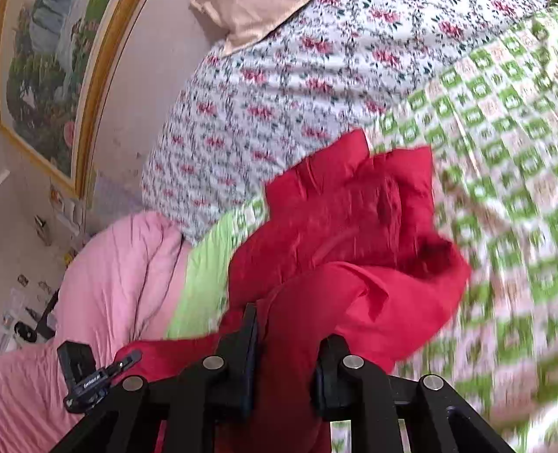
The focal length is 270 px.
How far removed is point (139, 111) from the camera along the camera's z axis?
2.816 ft

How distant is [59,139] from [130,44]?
0.79 meters

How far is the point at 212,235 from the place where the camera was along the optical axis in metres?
0.86

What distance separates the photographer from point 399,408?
6.1 centimetres

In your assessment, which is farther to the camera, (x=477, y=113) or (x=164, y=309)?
(x=164, y=309)

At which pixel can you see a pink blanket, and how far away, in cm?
(70,313), 64.9 cm

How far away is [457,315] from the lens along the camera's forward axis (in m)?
0.22

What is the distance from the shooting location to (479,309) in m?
0.20

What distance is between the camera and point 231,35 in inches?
18.89

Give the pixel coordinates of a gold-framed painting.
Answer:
[53,57]

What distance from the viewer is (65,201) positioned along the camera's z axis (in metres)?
1.44

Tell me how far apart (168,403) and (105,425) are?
0.02 m

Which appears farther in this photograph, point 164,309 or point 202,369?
point 164,309

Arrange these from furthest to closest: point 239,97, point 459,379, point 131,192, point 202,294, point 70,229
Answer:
point 70,229, point 131,192, point 202,294, point 239,97, point 459,379

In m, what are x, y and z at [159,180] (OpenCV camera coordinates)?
(-0.380, -0.152, 0.787)

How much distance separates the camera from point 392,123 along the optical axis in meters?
0.46

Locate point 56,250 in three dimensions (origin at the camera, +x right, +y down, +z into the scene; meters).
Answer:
(-2.432, 0.226, 2.175)

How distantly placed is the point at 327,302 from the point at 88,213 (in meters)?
1.90

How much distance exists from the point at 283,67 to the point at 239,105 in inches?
5.27
